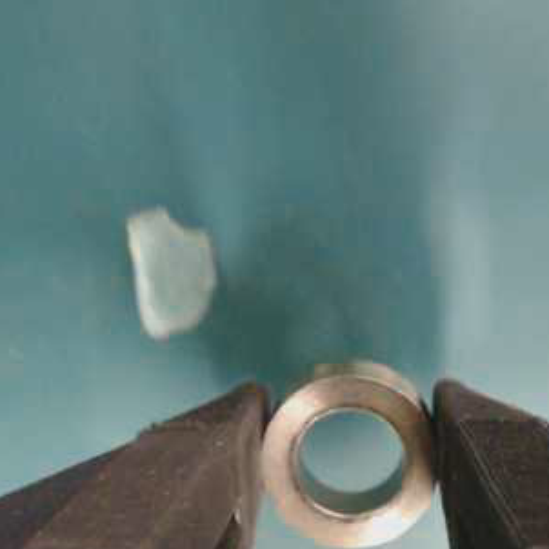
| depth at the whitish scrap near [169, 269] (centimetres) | 17.5 |
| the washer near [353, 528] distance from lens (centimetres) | 16.3 |
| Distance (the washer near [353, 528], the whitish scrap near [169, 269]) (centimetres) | 4.8 |
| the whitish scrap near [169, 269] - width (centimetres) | 1.2 |
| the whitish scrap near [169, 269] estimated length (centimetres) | 1.9 |
